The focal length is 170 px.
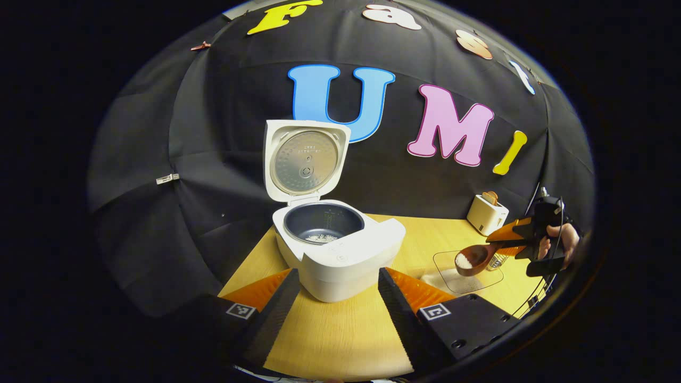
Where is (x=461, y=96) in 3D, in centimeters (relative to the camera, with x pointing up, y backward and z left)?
(41.5, -39.5, -44.2)

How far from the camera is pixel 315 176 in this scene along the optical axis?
0.500m

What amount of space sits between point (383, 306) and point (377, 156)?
1.699 ft

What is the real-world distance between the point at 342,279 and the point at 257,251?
34.2 centimetres

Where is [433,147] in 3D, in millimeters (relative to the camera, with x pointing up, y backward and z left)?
(204, -529, -337)

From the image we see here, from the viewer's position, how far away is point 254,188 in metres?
0.664

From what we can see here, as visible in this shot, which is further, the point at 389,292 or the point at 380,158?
the point at 380,158

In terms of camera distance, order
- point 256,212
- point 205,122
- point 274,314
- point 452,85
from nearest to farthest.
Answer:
point 274,314 → point 452,85 → point 205,122 → point 256,212

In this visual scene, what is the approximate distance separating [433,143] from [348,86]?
36.6 centimetres

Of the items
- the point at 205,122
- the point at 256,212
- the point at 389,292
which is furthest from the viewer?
the point at 256,212

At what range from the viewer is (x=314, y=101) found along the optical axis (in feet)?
1.505

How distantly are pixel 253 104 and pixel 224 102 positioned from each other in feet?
0.469

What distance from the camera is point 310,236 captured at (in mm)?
515

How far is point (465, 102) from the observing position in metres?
0.406

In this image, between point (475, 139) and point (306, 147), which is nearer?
point (306, 147)

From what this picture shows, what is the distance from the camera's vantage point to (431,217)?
728 millimetres

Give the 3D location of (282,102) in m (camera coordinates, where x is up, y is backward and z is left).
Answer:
(0.350, -0.458, 0.191)

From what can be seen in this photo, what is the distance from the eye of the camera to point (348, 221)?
50.5 centimetres

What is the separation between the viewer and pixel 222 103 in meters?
0.436

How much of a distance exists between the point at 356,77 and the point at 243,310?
0.607 metres

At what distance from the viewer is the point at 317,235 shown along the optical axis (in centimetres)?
52.6

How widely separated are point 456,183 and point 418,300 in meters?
0.712

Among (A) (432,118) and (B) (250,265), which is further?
(A) (432,118)
